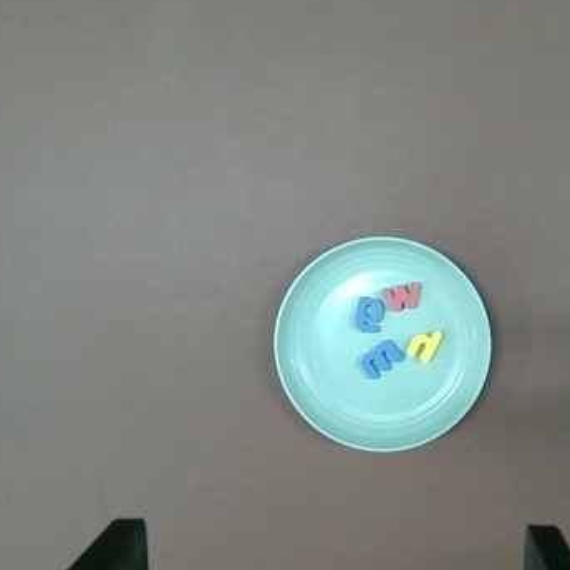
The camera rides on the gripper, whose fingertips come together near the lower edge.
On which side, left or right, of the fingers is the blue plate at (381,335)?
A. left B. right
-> B. right
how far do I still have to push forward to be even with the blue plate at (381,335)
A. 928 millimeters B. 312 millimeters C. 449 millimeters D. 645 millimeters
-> C. 449 millimeters
